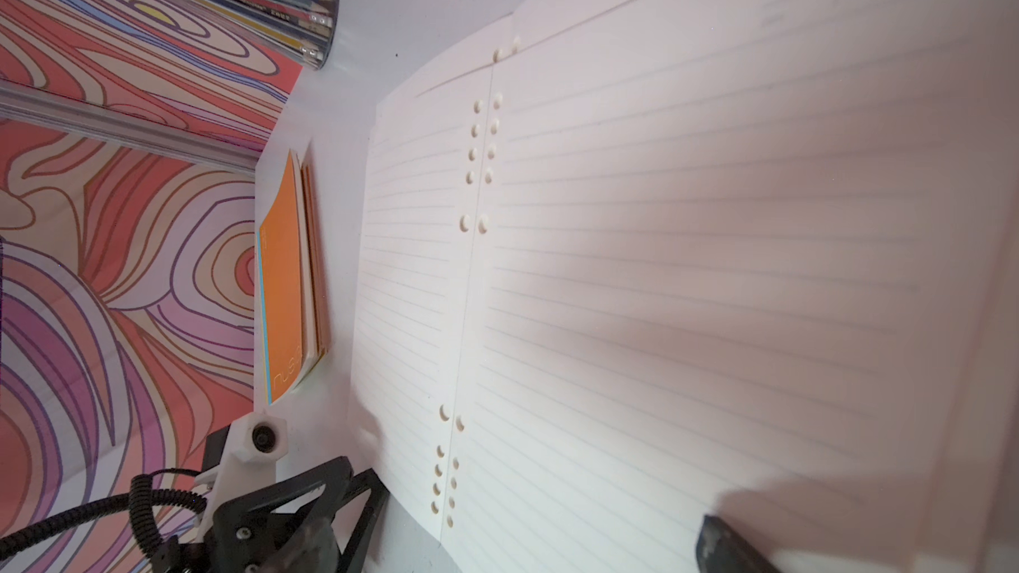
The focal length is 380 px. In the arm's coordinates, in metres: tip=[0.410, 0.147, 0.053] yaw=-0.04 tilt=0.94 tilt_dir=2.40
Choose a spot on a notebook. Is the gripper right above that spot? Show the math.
Notebook: pixel (711, 210)
Spot straight below the gripper: (612, 502)
Offset right in the picture ≈ 0.036 m
Offset up in the picture ≈ 0.079 m
Picture right, in the arm's axes = (cos(yaw), sin(yaw)) = (cos(-0.04), sin(-0.04)) = (0.999, -0.040)
Picture up, in the arm's axes = (-sin(yaw), cos(yaw)) = (0.040, 0.999)
Move = offset right * picture right + offset up * picture up = 0.036 * (0.999, -0.040) + 0.079 * (0.040, 0.999) = (0.039, 0.077) m
Goal = tip + move = (0.410, 0.147) + (0.039, 0.077) = (0.449, 0.224) m
Length of the move = sqrt(0.039^2 + 0.077^2) = 0.086 m
Lined up (within 0.02 m)? 0.086 >= 0.02, so no
